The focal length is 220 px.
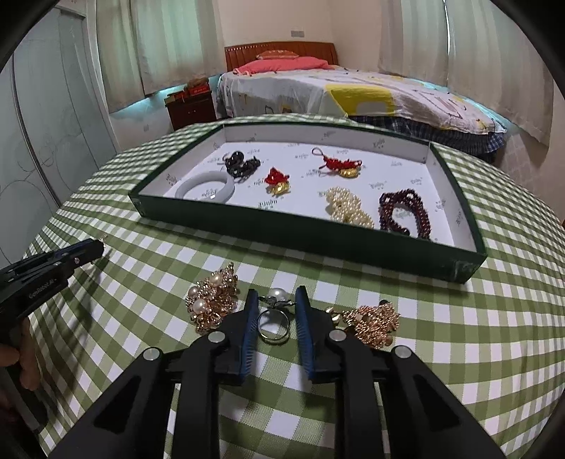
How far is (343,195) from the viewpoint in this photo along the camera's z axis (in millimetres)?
169

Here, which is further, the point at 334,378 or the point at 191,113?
the point at 191,113

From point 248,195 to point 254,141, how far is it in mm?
157

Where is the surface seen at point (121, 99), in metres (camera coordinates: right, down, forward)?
(-1.607, -1.496, 1.456)

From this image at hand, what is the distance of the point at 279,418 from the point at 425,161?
0.330 metres

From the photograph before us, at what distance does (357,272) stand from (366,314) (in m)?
0.034

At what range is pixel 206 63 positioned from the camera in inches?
61.78

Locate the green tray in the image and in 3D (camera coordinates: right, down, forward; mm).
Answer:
[318,240], at (29, -1, 144)

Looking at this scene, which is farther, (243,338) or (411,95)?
(411,95)

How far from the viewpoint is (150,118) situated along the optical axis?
5.962 feet

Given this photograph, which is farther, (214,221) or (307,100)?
(307,100)

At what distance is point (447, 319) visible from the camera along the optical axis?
0.104 meters

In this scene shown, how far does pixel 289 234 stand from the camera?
14.9 cm

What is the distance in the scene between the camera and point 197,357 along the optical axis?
63mm

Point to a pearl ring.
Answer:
[274, 320]

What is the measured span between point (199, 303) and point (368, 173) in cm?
21.8

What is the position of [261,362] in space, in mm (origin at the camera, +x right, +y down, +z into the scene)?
(-8, 67, 108)

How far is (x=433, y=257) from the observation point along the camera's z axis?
4.45 inches

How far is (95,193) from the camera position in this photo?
0.310 meters
